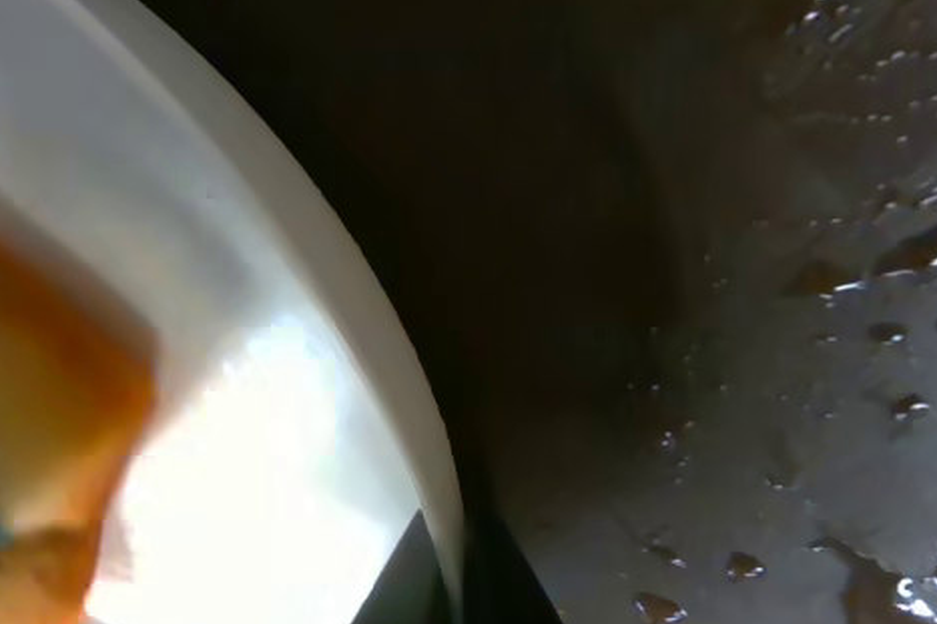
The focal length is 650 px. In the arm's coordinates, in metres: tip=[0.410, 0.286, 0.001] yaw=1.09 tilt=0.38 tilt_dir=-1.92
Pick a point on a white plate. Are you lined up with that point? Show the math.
White plate: at (29, 115)
Spot straight below the gripper: (473, 506)
Gap right in the picture ≈ -0.068 m
Gap up in the picture ≈ 0.055 m
Picture right, in the arm's axes = (cos(yaw), sin(yaw)) = (cos(1.09), sin(1.09)) = (0.462, 0.887)
Picture up, in the arm's axes = (-sin(yaw), cos(yaw)) = (-0.887, 0.462)
Move = gap right * picture right + gap up * picture up = -0.068 * (0.462, 0.887) + 0.055 * (-0.887, 0.462) = (-0.080, -0.035) m
Goal = tip + move = (0.410, 0.286) + (-0.080, -0.035) = (0.330, 0.251) m
Distance to move = sqrt((-0.080)^2 + (-0.035)^2) = 0.087 m
Lined up (within 0.02 m)? 0.087 >= 0.02, so no
